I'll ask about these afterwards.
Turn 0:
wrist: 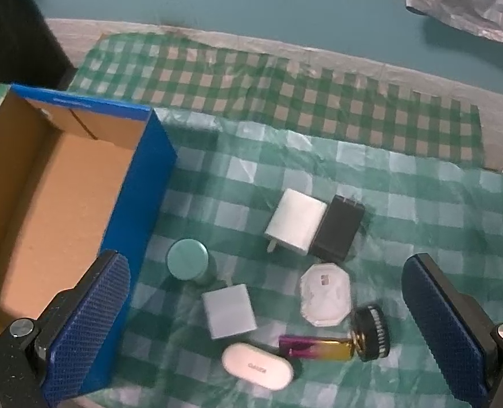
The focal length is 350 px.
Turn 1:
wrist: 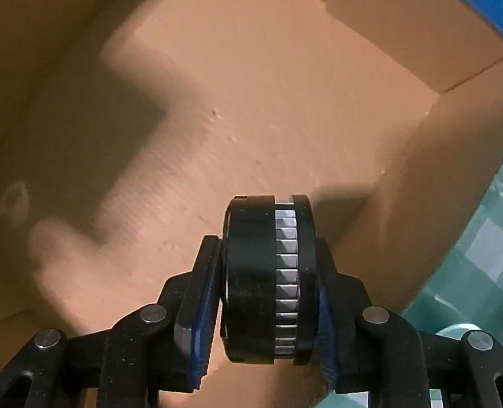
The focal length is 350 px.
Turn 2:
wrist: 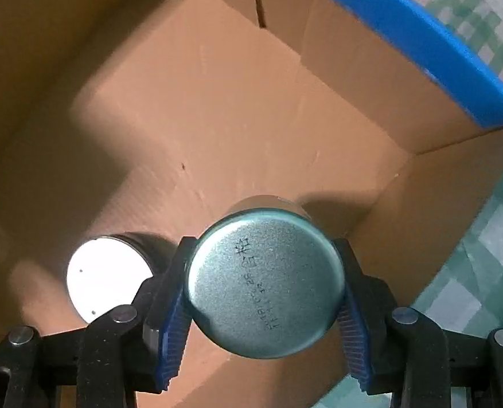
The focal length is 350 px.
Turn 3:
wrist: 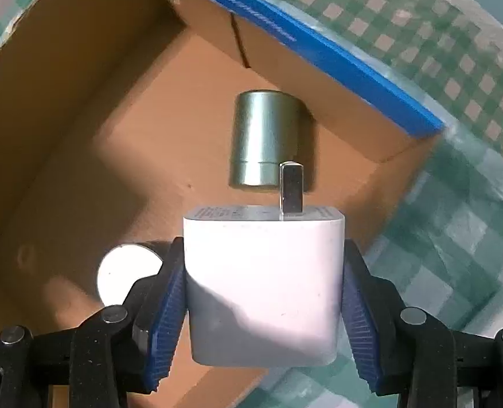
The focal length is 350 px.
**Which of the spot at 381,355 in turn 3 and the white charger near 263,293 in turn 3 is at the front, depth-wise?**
The spot at 381,355 in turn 3.

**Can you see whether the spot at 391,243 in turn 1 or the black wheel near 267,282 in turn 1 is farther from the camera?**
The spot at 391,243 in turn 1.

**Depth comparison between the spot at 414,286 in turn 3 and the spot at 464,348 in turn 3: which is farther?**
The spot at 414,286 in turn 3.

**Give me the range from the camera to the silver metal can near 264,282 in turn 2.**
89 millimetres.

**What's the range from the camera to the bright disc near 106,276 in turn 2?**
184 millimetres.

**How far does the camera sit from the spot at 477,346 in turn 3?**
68 millimetres.

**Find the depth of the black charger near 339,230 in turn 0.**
362 millimetres.

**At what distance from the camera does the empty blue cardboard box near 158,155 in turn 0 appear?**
386 millimetres.

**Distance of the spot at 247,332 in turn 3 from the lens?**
102 millimetres.

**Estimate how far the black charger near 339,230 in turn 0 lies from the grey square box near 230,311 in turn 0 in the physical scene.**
141 millimetres.

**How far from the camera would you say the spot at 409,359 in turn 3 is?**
68 millimetres.

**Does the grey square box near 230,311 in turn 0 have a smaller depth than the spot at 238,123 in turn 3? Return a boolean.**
False

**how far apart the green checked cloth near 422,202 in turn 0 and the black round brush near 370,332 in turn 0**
183 millimetres.

